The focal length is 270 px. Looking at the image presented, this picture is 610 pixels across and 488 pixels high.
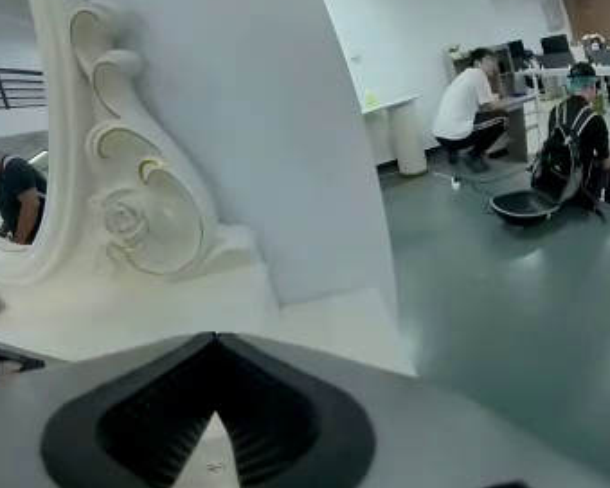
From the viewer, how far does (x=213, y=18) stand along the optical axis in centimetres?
20.9

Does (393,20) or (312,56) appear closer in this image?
(312,56)

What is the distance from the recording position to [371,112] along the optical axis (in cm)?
258.7

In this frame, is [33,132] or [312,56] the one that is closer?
[312,56]

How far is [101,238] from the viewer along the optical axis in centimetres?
26.3

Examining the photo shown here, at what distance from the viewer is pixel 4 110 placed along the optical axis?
2.126m

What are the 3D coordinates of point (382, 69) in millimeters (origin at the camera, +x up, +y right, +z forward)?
(1716, 881, 2500)

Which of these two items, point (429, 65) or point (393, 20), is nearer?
point (393, 20)

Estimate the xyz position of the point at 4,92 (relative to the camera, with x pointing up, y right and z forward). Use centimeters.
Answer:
(225.1, -448.9, 208.0)

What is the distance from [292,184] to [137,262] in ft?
0.657

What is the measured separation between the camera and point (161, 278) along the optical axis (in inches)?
11.43

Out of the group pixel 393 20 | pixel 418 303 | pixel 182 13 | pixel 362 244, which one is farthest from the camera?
pixel 393 20

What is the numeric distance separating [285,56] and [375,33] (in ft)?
9.606

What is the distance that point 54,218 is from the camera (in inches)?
9.19

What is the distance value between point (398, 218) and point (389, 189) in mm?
562

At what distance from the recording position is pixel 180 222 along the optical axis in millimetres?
260

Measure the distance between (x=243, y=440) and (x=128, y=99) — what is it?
0.958 feet

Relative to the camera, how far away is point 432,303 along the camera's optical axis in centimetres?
141.6

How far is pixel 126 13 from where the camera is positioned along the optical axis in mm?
181

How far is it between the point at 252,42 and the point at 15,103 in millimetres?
5221

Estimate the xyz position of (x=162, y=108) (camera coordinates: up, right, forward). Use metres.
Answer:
(0.146, -0.148, 0.240)

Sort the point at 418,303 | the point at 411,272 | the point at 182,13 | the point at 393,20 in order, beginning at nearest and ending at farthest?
the point at 182,13
the point at 418,303
the point at 411,272
the point at 393,20

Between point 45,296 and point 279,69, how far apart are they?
0.468 meters
